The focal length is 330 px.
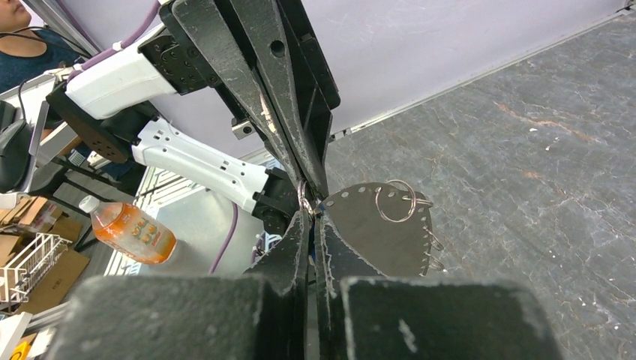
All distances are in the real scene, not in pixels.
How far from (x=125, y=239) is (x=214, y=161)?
313 millimetres

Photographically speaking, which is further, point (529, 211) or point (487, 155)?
point (487, 155)

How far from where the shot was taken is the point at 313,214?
13.9cm

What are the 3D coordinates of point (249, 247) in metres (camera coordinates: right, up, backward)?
(-0.132, -0.132, -0.639)

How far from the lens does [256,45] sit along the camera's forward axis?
0.546 feet

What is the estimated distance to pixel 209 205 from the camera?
0.79 meters

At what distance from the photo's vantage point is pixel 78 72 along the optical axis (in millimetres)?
386

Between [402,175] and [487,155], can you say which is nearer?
[487,155]

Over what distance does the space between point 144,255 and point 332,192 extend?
0.42 m

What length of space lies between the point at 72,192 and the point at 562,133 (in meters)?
3.17

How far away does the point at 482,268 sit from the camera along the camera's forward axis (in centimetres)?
43.2

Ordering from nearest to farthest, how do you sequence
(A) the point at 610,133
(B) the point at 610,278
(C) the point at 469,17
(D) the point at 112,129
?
(B) the point at 610,278, (D) the point at 112,129, (A) the point at 610,133, (C) the point at 469,17

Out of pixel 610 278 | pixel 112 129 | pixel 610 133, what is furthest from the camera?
pixel 610 133

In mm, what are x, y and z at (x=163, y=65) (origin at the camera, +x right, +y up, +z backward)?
(-143, 108, -301)

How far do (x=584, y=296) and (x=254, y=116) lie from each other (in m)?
0.42

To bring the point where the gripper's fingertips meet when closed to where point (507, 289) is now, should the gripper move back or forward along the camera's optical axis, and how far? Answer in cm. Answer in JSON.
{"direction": "back", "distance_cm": 11.6}

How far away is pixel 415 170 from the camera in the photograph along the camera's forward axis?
0.59 meters

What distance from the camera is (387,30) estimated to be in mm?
662

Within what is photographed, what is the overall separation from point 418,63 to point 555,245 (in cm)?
47.1

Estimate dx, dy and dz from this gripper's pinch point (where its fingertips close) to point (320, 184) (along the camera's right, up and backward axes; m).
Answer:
(0.004, 0.015, -0.016)

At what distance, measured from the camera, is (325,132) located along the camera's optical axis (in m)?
0.20

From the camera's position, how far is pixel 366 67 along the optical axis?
717 mm

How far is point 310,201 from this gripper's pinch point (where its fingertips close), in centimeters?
1.9

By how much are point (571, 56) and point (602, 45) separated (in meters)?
0.05

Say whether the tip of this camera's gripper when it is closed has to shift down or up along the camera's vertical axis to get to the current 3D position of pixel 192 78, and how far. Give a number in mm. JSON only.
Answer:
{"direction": "up", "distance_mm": 112}

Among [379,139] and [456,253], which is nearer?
[456,253]

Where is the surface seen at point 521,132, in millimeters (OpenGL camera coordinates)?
(343, 82, -538)
